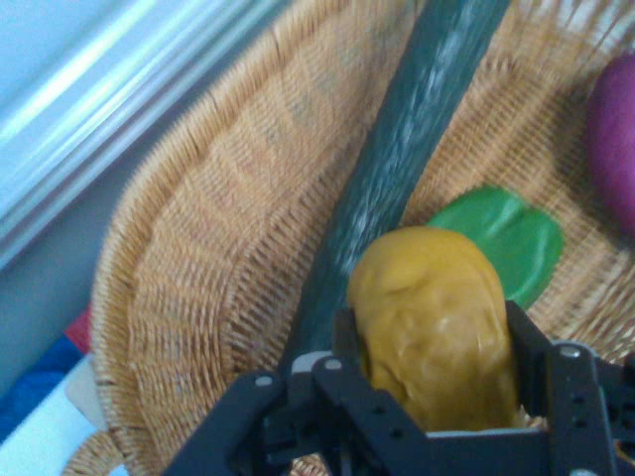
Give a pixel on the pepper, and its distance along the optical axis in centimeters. x=506, y=239, 28 centimeters
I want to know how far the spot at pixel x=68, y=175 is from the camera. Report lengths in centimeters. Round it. About 44 centimeters
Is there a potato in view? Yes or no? Yes
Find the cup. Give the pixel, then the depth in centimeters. Can't see any cup
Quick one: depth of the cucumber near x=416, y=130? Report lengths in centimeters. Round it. About 29 centimeters
